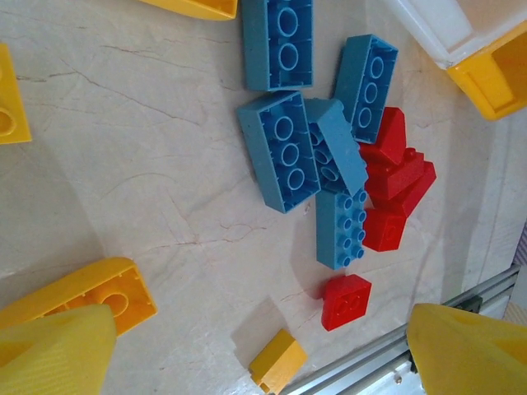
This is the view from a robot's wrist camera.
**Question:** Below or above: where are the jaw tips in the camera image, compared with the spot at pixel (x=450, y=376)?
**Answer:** The jaw tips appear above the spot at pixel (x=450, y=376) in the camera image.

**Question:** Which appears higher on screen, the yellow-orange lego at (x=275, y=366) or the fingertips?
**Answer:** The fingertips are higher in the frame.

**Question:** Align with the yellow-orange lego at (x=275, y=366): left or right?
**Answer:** Hmm, right.

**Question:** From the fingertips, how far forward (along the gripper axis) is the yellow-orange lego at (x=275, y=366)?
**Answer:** 3.7 in more.

